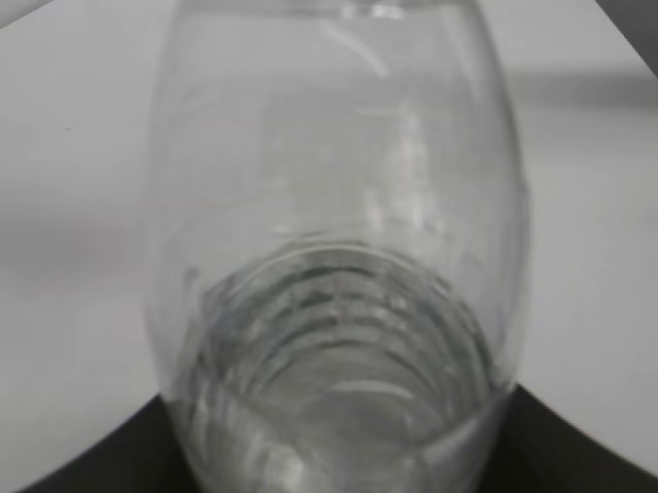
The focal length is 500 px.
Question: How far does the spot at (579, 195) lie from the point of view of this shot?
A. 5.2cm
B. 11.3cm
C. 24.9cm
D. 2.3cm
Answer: C

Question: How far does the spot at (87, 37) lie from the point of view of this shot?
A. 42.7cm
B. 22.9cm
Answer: A

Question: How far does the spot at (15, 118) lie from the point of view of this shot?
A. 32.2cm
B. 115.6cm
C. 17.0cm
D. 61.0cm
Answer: A

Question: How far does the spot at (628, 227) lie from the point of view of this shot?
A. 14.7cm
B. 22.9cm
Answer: B

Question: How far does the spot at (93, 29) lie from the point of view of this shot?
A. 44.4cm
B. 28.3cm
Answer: A

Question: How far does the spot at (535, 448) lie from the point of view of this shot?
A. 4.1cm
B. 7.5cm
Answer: B

